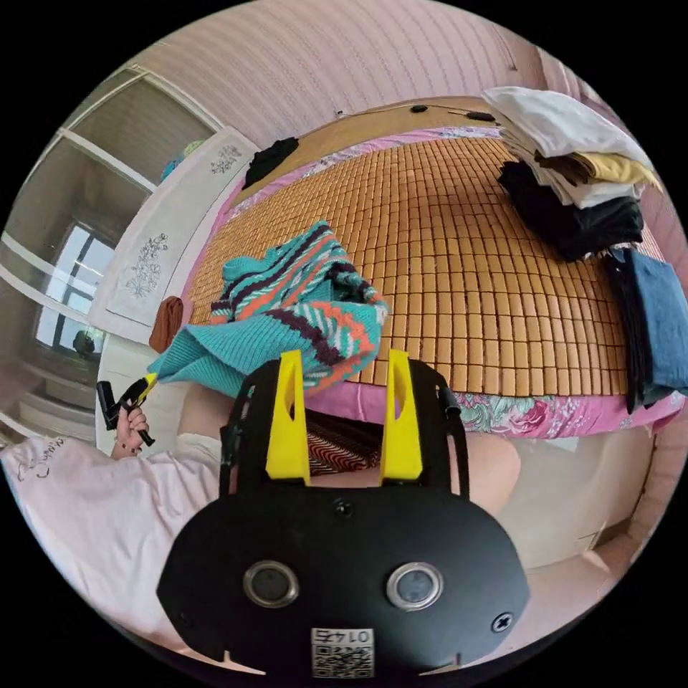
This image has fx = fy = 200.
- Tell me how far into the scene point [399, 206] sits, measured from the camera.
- 37.4 cm.
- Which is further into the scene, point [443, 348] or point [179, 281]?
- Point [179, 281].
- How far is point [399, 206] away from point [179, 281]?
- 121.8 cm.
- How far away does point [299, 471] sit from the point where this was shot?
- 5.9 cm.
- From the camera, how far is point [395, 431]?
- 7.1 cm.
